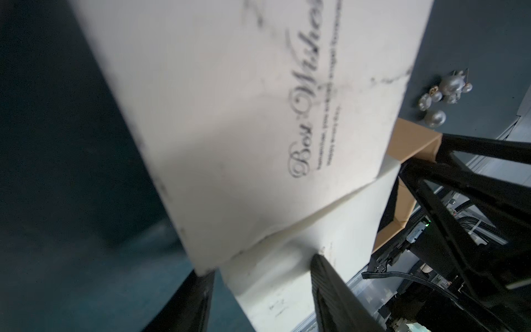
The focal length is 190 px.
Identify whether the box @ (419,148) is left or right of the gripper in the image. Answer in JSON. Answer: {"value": "right"}
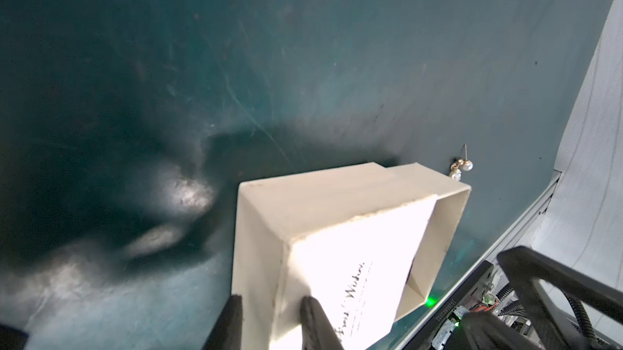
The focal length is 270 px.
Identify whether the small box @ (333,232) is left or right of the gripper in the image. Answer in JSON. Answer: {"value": "right"}
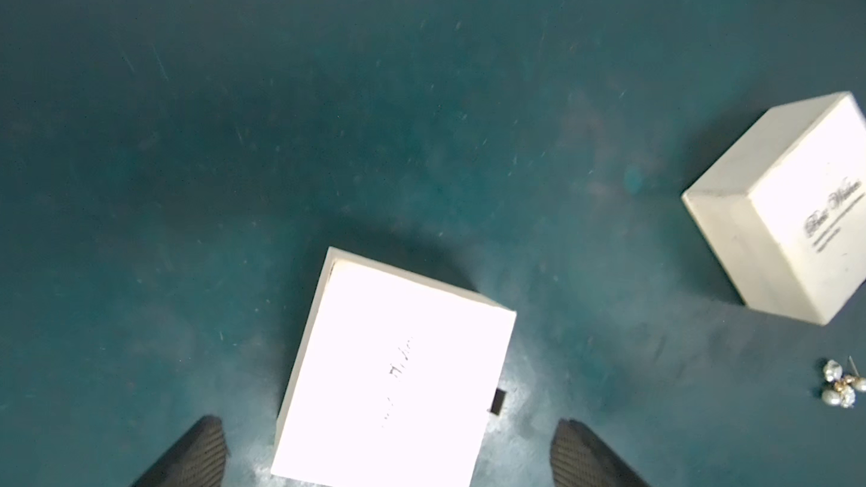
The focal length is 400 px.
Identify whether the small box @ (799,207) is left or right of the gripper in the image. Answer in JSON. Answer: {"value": "right"}
